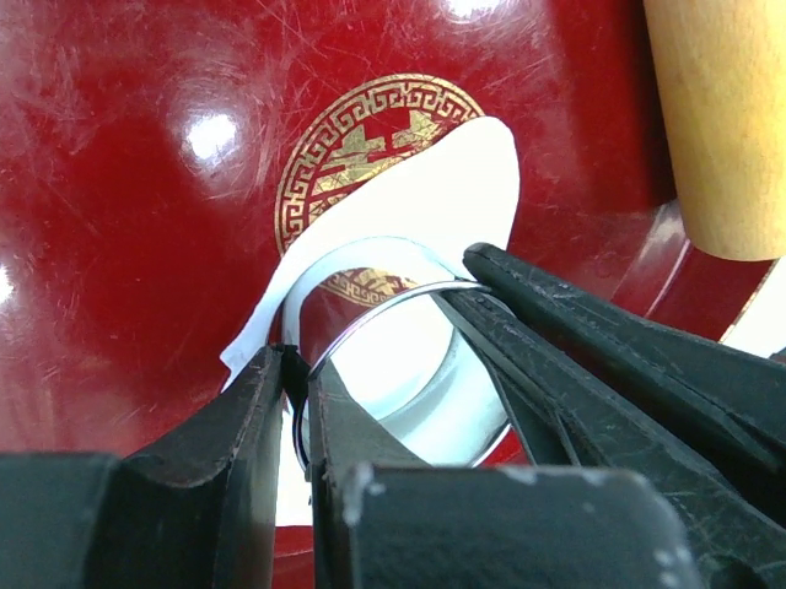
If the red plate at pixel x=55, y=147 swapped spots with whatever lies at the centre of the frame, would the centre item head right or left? Left
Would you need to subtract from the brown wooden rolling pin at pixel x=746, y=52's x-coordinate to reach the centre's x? Yes
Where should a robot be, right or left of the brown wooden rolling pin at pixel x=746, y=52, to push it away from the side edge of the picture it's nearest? Right
